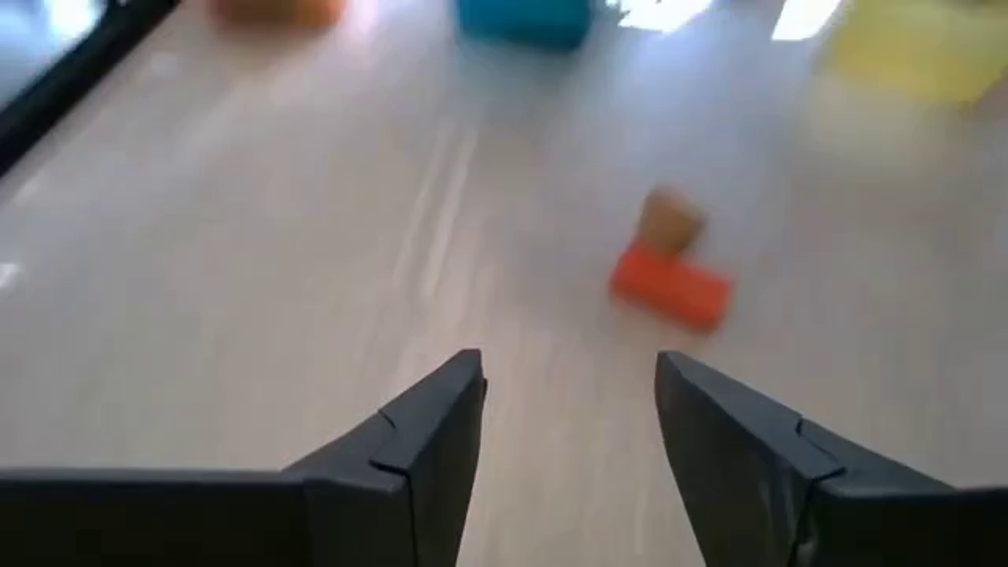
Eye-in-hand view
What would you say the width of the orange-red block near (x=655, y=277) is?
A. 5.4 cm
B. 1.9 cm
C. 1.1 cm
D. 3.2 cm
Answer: D. 3.2 cm
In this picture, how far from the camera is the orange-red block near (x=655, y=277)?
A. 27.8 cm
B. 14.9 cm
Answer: A. 27.8 cm
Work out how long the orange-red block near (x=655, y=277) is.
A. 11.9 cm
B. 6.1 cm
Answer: B. 6.1 cm
